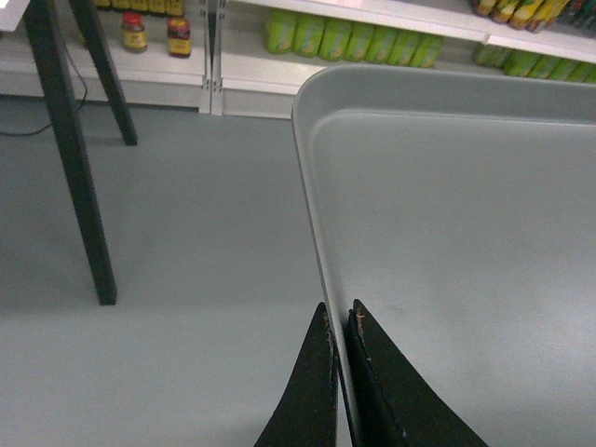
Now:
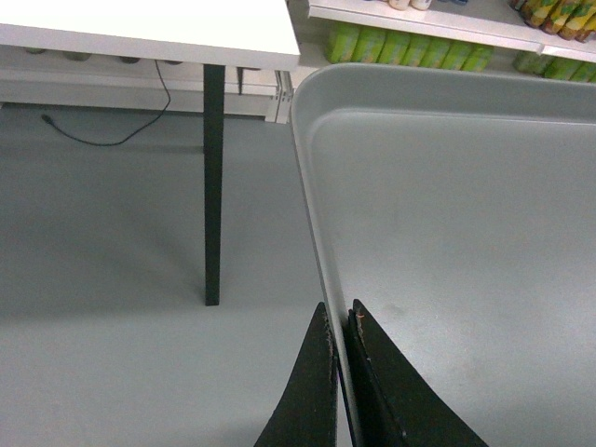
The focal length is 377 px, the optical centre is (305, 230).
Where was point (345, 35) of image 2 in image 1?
[280, 23]
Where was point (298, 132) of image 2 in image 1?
moved
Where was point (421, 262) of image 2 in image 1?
moved
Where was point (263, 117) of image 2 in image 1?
[195, 109]
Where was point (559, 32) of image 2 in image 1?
[508, 21]
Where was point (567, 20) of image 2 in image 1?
[515, 9]
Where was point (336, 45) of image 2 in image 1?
[272, 33]
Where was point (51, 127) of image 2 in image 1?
out of view
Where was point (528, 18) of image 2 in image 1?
[476, 6]
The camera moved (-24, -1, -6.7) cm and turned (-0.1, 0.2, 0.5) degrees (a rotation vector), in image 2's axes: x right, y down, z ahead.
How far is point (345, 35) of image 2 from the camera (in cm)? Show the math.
Same point in image 1: (280, 23)
Lens distortion: small
With the camera's turn undone = (280, 23) rotated by (0.1, -0.2, -0.5) degrees = (277, 22)
Parallax in x = 277 - 345 = -68 px
Pixels from centre = 277 - 305 = -28 px
Depth = (focal length * move right - pixels from centre * move ahead) / parallax = (377 * (-24) - (-28) * (-6.7)) / (-68) = (-9048 - 187.6) / (-68) = -9235.6 / (-68) = 135.8 cm
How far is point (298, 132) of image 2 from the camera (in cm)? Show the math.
Same point in image 1: it moved, so can't triangulate
Depth by eye ~ 12.7 cm
